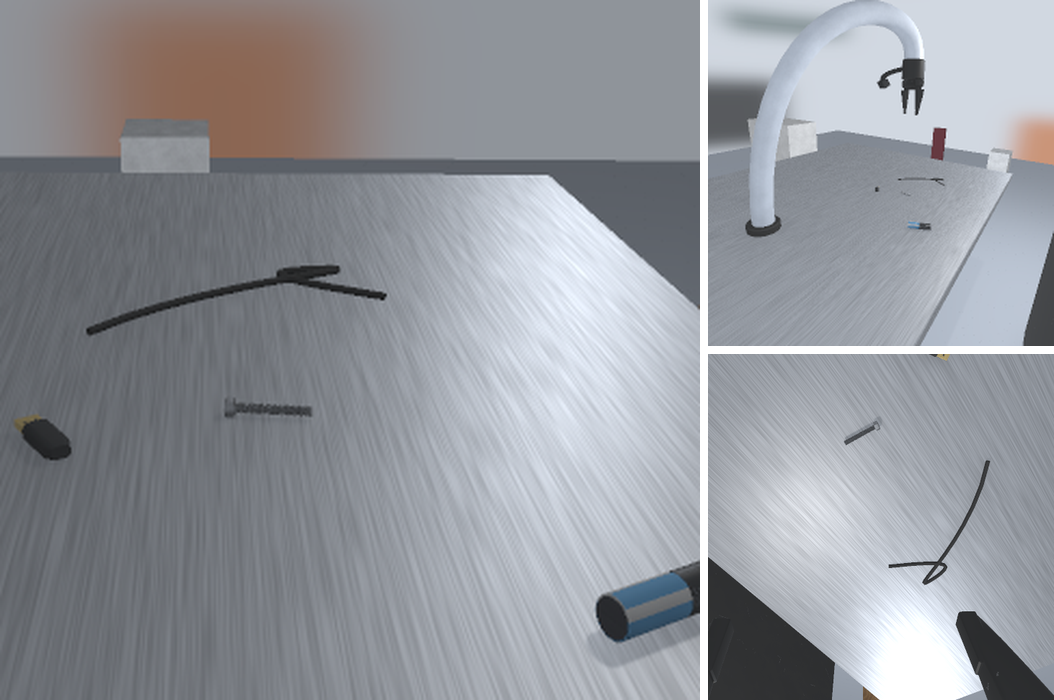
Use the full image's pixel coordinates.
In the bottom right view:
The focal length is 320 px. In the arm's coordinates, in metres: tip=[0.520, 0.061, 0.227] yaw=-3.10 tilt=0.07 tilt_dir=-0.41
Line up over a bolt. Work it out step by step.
Bolt: at (863, 433)
Where the gripper would land: (855, 430)
Error right in the picture: about 0.008 m
Error up in the picture: about -0.002 m
Picture right, in the arm's axes = (cos(yaw), sin(yaw)) = (cos(-3.10), sin(-3.10)) = (-0.999, -0.042)
Picture up, in the arm's axes = (-sin(yaw), cos(yaw)) = (0.042, -0.999)
Move = error right * picture right + error up * picture up = 0.008 * (-0.999, -0.042) + (-0.002) * (0.042, -0.999) = (-0.008, 0.002) m
New position = tip + move = (0.520, 0.061) + (-0.008, 0.002) = (0.512, 0.063) m
Distance to move = sqrt((-0.008)^2 + 0.002^2) = 0.008 m
Lined up to begin with (within 0.02 m)? 0.008 < 0.02, so yes
